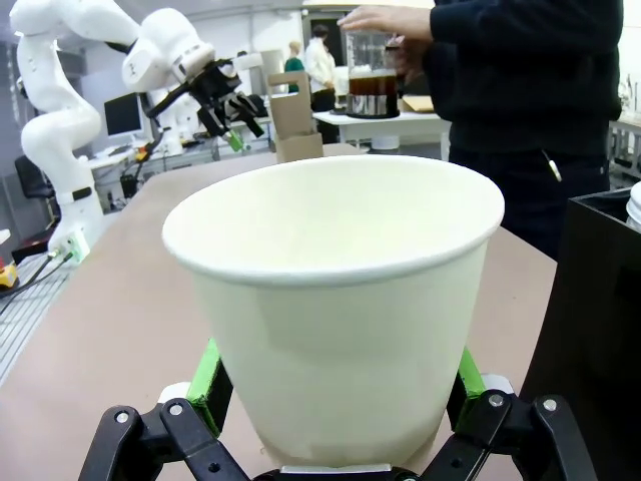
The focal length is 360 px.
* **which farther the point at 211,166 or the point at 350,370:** The point at 211,166
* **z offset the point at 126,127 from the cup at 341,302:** 272.0 centimeters
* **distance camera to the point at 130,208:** 71.4 centimeters
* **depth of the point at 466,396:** 9.5 centimeters
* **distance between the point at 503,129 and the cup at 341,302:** 51.4 centimeters
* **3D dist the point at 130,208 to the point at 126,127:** 262.6 centimeters
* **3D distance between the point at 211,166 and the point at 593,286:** 98.5 centimeters
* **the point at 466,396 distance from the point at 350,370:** 4.8 centimeters
